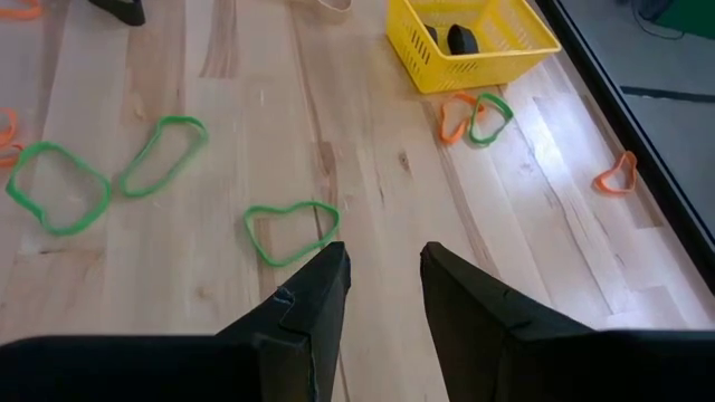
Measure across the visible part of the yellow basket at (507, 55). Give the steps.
Actual size ≈ 16.4 cm
Edge pixels: (393, 46), (560, 46)
Size in the image = 560 − 393 = 167 px
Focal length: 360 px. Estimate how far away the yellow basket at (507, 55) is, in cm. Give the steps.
Distance = focal length × actual size / size in the image = 360 × 16.4 / 167 = 35.4 cm
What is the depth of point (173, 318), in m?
0.211
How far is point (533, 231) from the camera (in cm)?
31.4
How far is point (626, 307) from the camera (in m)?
0.302
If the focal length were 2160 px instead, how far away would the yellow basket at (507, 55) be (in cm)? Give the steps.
Distance = focal length × actual size / size in the image = 2160 × 16.4 / 167 = 212.1 cm
